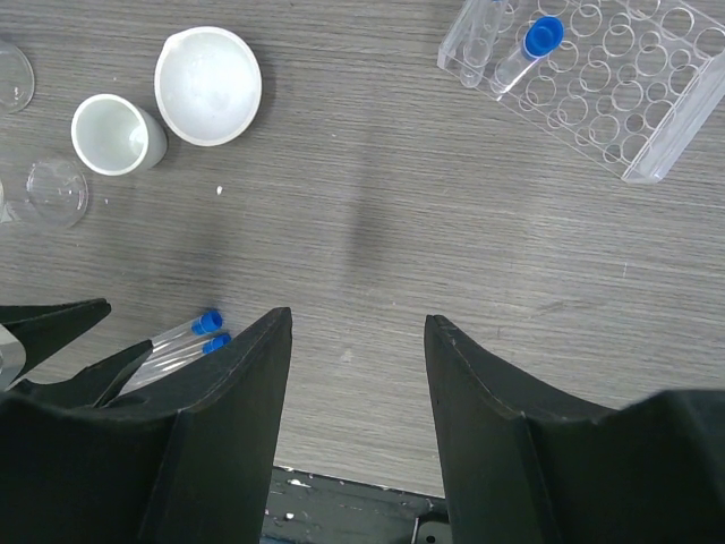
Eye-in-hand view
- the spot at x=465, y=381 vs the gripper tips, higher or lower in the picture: Lower
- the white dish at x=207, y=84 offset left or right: 9.1 cm to the left
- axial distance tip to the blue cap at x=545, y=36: 10.1 cm
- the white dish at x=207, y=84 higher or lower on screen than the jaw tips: Higher
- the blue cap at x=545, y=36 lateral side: Right
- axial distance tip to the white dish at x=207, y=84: 17.1 cm
